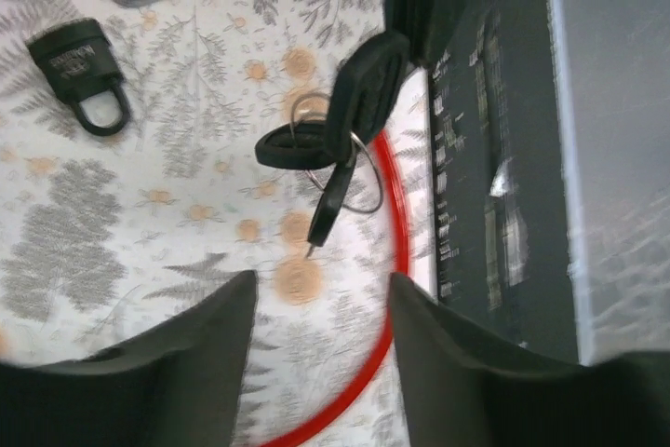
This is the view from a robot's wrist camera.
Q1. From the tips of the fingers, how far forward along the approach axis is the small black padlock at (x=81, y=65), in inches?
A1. 8.3

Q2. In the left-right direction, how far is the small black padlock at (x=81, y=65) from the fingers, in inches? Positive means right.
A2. -7.5

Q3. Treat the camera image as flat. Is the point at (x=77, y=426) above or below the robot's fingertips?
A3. below

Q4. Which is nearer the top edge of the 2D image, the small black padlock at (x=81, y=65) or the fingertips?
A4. the small black padlock at (x=81, y=65)

